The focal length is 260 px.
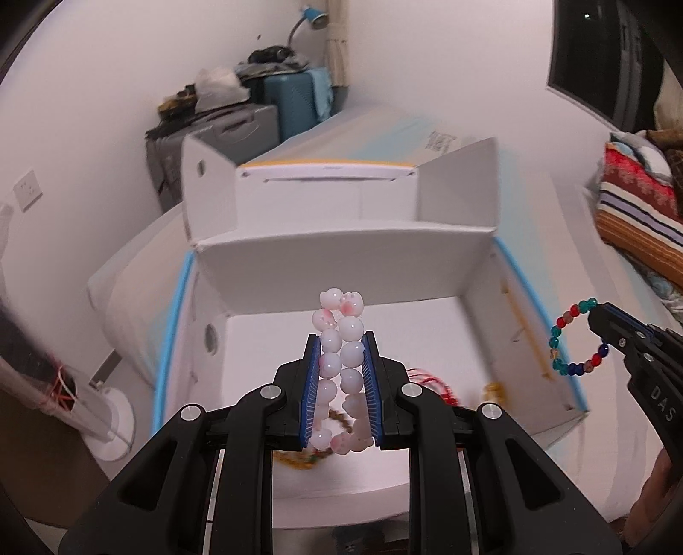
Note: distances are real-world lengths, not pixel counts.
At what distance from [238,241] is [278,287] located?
76 mm

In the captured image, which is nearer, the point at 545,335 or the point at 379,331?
the point at 545,335

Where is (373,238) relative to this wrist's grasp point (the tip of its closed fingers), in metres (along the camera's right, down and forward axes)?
(0.034, -0.077, 0.127)

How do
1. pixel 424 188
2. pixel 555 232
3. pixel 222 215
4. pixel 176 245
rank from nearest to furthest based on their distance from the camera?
pixel 222 215 → pixel 176 245 → pixel 424 188 → pixel 555 232

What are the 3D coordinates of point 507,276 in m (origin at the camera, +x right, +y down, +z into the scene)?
(0.188, -0.005, 0.251)

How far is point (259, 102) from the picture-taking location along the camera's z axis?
82.4 cm

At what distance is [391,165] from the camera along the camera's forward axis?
46.3cm

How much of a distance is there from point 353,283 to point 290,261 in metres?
0.08

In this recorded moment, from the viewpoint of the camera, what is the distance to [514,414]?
0.23 meters

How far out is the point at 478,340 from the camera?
1.008 feet

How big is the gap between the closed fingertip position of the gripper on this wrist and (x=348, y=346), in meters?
0.02

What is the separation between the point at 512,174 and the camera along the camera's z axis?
784 mm

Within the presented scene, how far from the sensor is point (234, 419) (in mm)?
61

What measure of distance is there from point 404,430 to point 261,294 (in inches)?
10.12

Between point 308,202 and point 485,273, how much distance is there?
0.32 m

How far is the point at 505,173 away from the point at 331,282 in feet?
2.92

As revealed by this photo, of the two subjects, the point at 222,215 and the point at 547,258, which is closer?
the point at 222,215

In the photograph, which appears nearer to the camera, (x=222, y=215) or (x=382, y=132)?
(x=222, y=215)

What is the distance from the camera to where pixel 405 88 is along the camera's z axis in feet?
3.22

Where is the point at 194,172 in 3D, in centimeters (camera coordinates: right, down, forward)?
(-15.8, -11.8, 23.8)

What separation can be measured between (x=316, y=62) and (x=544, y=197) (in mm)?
1153

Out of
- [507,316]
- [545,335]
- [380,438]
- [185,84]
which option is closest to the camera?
[380,438]

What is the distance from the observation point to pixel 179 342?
6.95 inches

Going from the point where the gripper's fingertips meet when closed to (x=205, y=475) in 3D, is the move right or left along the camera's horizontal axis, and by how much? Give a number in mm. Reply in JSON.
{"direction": "left", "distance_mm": 35}

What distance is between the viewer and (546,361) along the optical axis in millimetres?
188

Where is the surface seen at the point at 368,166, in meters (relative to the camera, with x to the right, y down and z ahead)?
(0.054, -0.212, 0.453)

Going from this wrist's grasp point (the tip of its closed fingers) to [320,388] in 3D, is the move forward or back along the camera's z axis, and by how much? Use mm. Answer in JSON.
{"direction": "back", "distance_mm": 26}
